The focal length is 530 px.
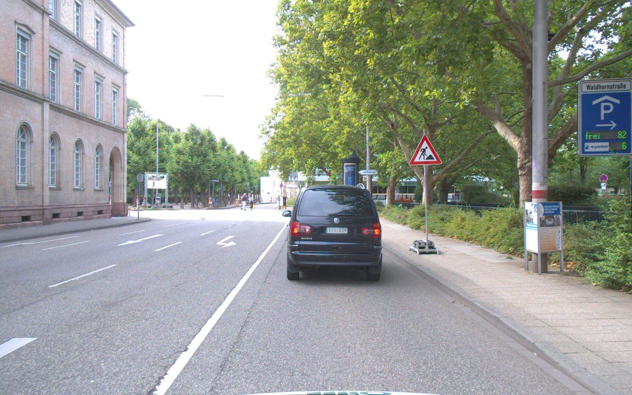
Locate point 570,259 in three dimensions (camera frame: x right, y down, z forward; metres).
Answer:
(4.98, 1.24, 10.62)

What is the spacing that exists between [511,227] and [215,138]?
201 feet

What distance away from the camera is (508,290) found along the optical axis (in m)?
8.19

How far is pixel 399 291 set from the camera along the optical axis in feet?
28.8

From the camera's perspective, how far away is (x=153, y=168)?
64.7 meters

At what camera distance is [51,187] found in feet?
91.9

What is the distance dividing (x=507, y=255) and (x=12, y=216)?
2082cm

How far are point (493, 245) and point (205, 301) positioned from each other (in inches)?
357

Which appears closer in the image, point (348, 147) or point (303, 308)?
point (303, 308)

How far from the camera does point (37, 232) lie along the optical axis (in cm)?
2186

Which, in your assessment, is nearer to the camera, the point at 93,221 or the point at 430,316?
the point at 430,316

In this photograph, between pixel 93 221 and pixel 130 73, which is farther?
pixel 130 73

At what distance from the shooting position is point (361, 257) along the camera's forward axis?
29.0 feet

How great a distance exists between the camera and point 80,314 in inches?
261

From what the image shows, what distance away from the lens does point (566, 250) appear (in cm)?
989

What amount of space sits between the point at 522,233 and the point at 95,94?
29.1m

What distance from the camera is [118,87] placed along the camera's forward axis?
37524 mm

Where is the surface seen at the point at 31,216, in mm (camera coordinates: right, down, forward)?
(-13578, 1006, 24929)

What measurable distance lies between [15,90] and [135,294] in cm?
1949

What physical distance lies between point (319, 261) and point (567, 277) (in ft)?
14.0

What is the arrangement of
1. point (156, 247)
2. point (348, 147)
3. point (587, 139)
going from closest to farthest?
point (587, 139), point (156, 247), point (348, 147)

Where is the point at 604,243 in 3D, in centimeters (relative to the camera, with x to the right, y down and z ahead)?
(462, 76, 865)

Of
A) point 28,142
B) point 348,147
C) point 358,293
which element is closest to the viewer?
point 358,293
